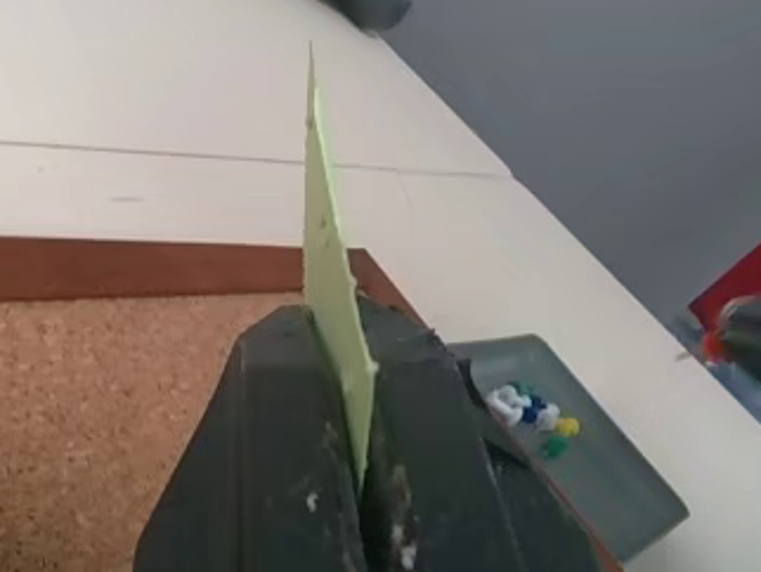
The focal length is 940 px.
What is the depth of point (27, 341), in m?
0.195
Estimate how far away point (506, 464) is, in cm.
7.2
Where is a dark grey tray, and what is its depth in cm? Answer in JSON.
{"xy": [622, 497], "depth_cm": 35.6}
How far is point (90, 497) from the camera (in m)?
0.174
